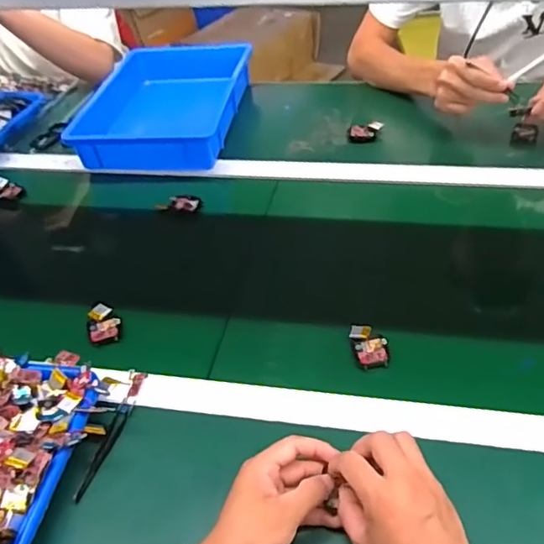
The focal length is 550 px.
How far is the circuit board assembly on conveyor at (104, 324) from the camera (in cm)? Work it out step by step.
Edges: (100, 303), (100, 346)
Real size across the view ≈ 5.2 cm
Apparent size = 346 − 303 = 43 px
Depth = focal length × real size ÷ apparent size = 550 × 5.2 ÷ 43 = 66.5 cm
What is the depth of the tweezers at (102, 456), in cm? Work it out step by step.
Edges: (129, 404), (73, 502)
Real size across the view ≈ 11.3 cm
Apparent size = √((129 − 73)² + (502 − 404)²) = 113 px
Depth = focal length × real size ÷ apparent size = 550 × 11.3 ÷ 113 = 55.0 cm
